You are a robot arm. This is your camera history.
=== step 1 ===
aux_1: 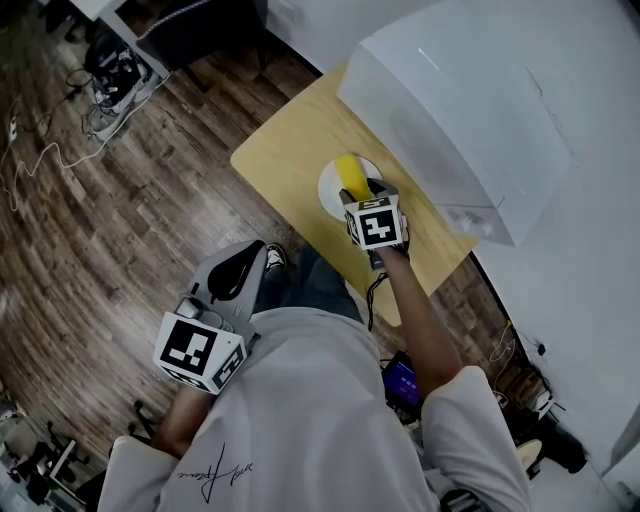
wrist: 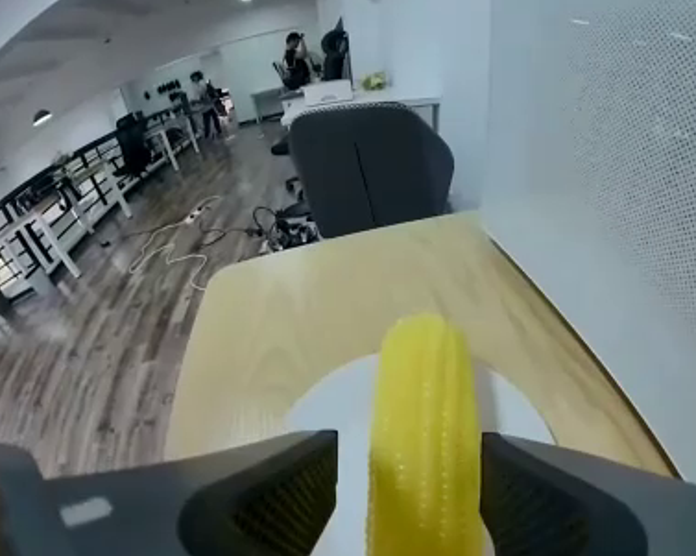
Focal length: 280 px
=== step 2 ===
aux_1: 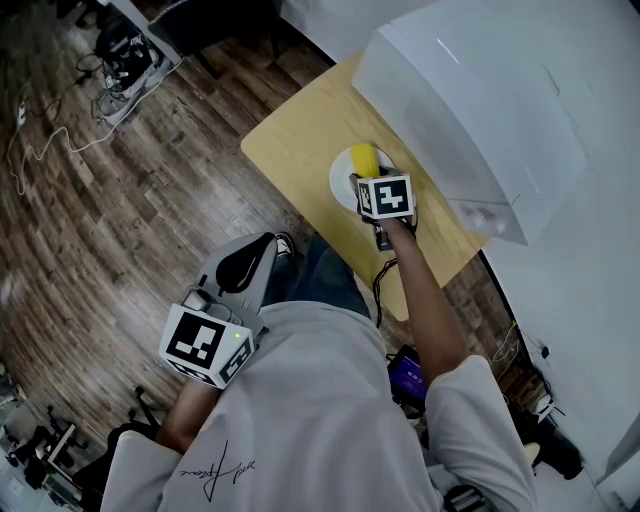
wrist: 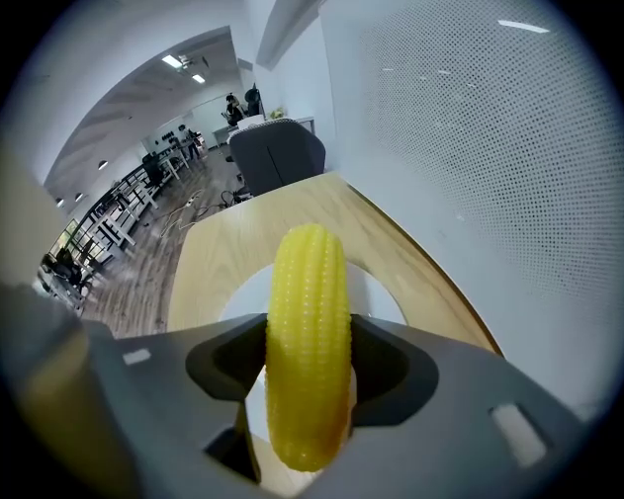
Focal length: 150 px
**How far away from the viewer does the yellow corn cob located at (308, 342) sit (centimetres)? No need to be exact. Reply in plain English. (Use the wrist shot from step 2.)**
It's about 7 centimeters away.

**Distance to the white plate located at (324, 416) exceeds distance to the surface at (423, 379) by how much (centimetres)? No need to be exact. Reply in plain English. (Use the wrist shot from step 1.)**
Just about 4 centimeters.

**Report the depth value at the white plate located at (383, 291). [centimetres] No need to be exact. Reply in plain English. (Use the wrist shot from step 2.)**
Maybe 11 centimeters.

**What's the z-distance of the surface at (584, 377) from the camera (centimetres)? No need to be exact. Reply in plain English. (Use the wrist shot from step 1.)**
Close to 13 centimeters.

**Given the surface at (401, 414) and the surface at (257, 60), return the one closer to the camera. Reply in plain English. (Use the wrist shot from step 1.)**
The surface at (401, 414).

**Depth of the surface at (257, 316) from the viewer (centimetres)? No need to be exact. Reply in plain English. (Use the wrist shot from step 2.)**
About 8 centimeters.

